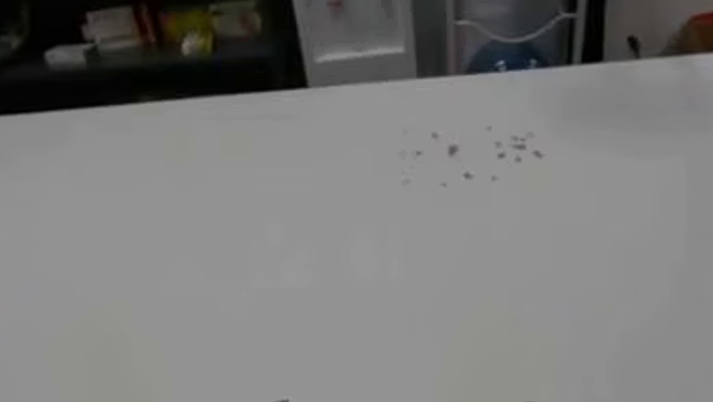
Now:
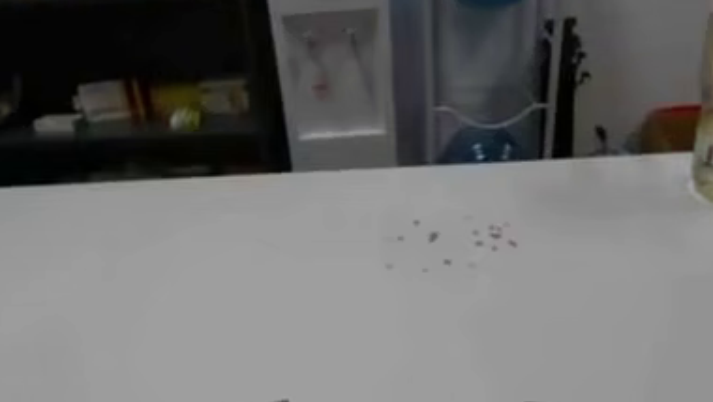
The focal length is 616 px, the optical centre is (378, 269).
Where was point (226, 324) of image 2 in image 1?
[237, 246]
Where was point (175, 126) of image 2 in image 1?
[187, 52]
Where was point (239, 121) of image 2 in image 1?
[252, 44]
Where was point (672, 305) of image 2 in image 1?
[712, 214]
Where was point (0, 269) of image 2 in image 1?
[8, 198]
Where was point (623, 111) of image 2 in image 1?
[659, 19]
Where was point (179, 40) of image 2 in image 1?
out of view
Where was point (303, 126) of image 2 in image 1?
[318, 48]
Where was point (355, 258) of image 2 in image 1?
[371, 175]
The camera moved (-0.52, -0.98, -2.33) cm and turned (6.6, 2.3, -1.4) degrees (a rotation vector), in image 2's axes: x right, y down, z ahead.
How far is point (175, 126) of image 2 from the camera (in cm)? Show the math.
Same point in image 1: (187, 52)
Lens distortion: small
Corrected for the turn = (187, 52) rotated by (-6.6, -2.3, 1.4) degrees = (171, 122)
Parallax in x = 171 - 175 = -4 px, too small to triangulate
Depth by eye: about 179.9 cm
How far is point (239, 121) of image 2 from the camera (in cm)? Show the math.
Same point in image 1: (252, 44)
Lens distortion: small
Corrected for the turn = (252, 44) rotated by (-6.6, -2.3, 1.4) degrees = (235, 117)
Parallax in x = 235 - 239 = -4 px, too small to triangulate
Depth by eye: about 184.1 cm
